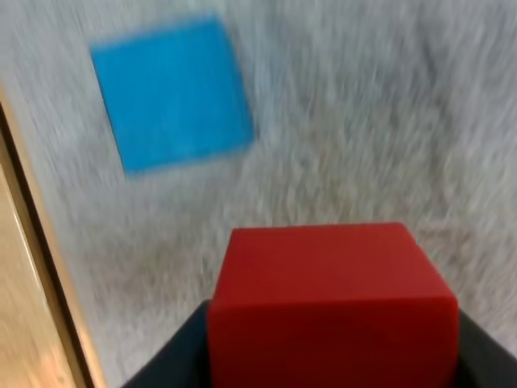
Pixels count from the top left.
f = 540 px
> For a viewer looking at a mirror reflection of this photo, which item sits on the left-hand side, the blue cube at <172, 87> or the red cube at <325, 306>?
the red cube
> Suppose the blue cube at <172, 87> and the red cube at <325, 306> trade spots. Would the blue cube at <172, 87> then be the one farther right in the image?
yes
